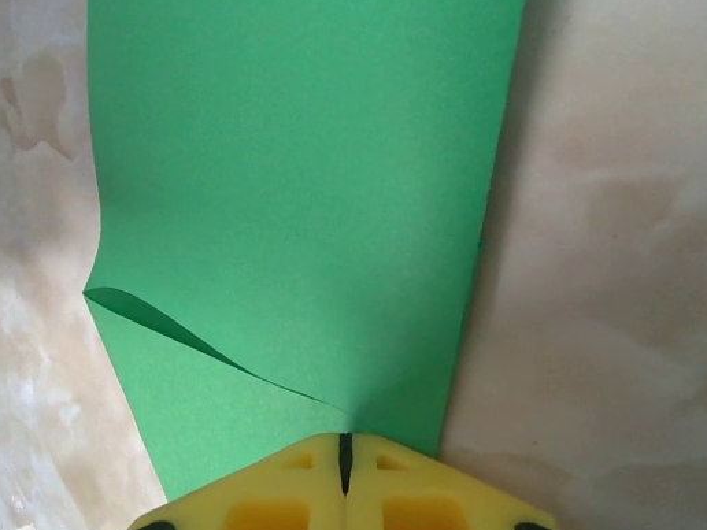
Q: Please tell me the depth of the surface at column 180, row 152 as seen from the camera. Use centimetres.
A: 10.9 centimetres
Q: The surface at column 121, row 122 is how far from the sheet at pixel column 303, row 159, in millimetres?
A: 58 millimetres
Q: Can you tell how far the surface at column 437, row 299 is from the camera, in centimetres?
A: 7.9 centimetres
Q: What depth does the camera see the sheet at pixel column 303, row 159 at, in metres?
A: 0.089 metres
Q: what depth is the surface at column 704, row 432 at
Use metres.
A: 0.063 metres
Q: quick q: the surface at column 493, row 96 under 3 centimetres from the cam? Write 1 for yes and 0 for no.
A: 0
